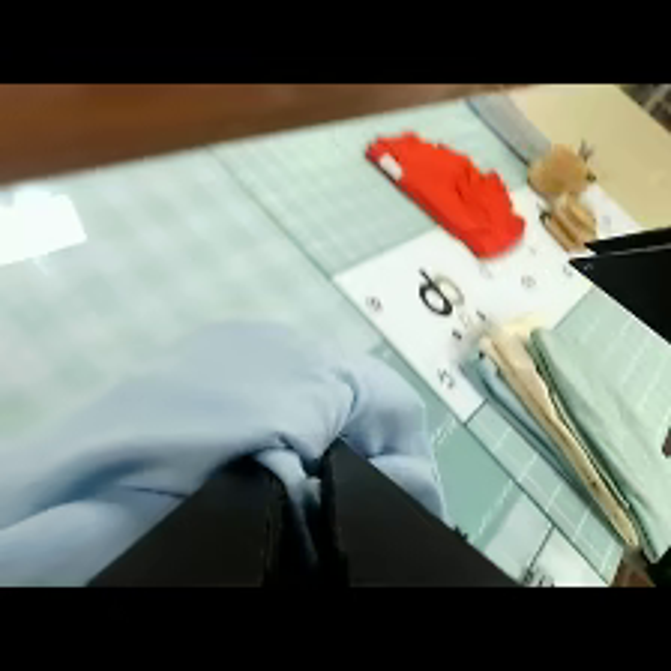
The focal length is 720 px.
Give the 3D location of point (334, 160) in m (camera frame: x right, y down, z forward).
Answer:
(0.033, -0.295, 1.135)

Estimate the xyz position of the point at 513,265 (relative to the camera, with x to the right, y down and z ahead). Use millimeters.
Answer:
(350, -143, 1254)

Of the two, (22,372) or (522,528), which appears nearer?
(22,372)

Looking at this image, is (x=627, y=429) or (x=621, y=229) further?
(x=621, y=229)

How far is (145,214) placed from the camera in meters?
0.82

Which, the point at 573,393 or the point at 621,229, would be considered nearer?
the point at 573,393

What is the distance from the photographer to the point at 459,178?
1.30m

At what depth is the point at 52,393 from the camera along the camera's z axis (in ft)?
2.03

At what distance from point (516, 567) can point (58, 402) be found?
0.53 m

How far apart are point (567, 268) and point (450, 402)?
0.60 meters

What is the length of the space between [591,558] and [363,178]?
2.133ft

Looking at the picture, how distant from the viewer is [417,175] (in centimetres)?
123.3

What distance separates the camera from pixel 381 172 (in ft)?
3.93

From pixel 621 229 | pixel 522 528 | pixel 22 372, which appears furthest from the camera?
pixel 621 229

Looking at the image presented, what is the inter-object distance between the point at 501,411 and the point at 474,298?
0.22 metres

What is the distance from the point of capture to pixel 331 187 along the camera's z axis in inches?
42.58

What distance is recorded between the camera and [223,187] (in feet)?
3.07

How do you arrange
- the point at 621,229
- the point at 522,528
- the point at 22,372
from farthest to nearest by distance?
1. the point at 621,229
2. the point at 522,528
3. the point at 22,372

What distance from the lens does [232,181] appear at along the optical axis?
3.130ft

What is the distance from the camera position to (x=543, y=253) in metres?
1.35

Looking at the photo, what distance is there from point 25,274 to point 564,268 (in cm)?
101.8

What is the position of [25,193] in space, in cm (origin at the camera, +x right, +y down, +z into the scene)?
(-29.7, -15.9, 74.3)

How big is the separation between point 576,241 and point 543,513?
71.5 cm
